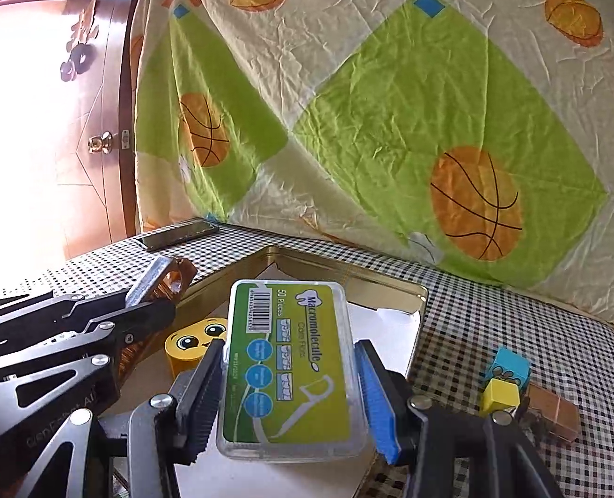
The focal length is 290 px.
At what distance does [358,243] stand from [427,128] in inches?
8.92

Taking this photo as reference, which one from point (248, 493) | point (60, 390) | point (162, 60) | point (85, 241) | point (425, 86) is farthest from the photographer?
point (85, 241)

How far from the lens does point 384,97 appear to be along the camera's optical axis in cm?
36.8

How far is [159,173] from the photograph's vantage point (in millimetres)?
621

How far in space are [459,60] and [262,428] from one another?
18.15 inches

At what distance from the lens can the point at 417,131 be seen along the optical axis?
0.365 metres

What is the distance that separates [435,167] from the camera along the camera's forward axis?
370mm

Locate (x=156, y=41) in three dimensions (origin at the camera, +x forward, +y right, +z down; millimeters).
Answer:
(487, -347, -513)

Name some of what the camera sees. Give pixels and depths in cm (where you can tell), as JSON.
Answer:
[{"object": "floss box", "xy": [292, 366], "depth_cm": 9.6}, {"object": "desk", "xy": [567, 323]}]

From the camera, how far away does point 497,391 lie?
0.173 m

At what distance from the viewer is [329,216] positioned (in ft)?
1.627

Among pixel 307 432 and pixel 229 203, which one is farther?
pixel 229 203

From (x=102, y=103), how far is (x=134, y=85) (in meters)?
0.143

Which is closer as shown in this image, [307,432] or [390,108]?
[307,432]

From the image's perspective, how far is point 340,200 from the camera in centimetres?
47.5

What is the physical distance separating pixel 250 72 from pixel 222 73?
0.071m

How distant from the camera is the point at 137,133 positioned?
56.5cm

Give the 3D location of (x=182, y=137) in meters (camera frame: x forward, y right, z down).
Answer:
(0.550, -0.265, -0.249)
